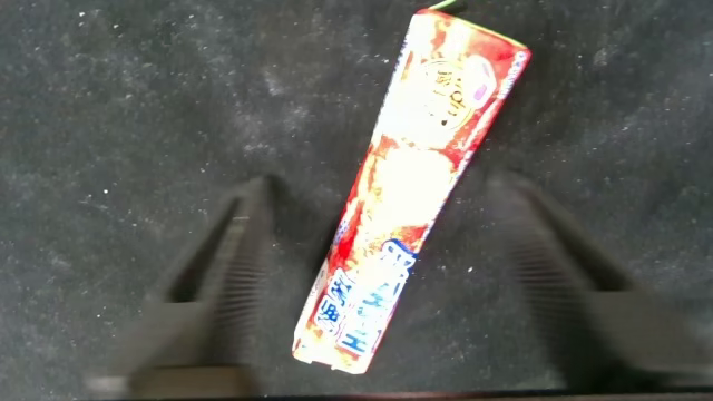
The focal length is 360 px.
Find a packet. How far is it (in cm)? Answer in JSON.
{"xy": [407, 201], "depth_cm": 10.3}
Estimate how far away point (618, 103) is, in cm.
11.2
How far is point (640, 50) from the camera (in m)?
0.105
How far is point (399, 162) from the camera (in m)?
0.100
